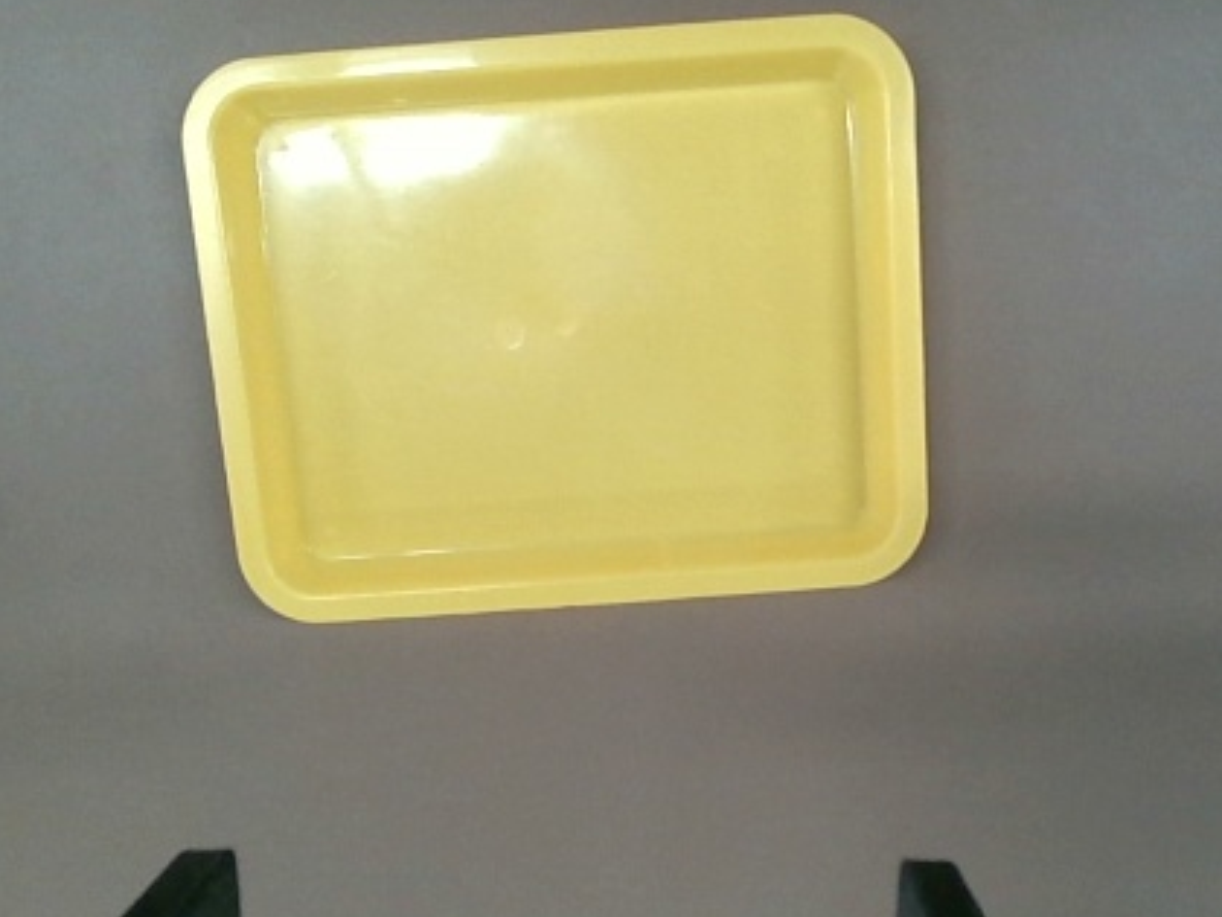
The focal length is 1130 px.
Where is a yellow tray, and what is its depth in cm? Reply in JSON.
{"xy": [565, 333], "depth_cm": 55.4}
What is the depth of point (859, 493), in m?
0.568
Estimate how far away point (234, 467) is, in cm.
53.8
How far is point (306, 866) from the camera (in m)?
0.602
